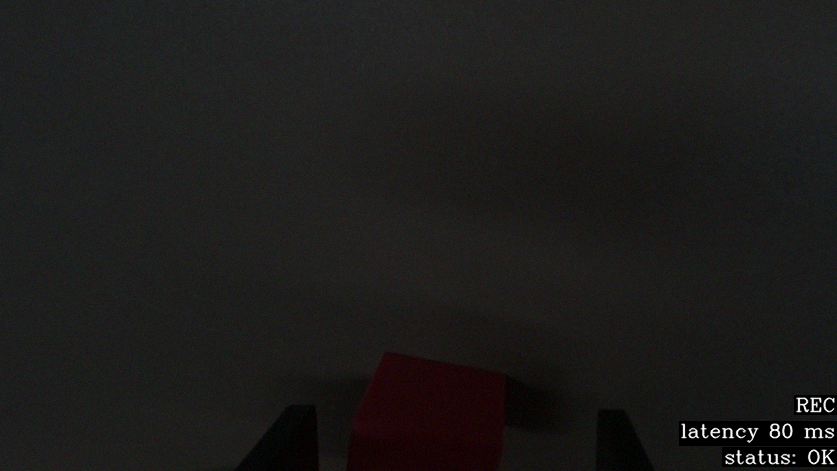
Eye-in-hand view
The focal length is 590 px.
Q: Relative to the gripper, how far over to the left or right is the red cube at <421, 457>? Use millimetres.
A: 6 mm left
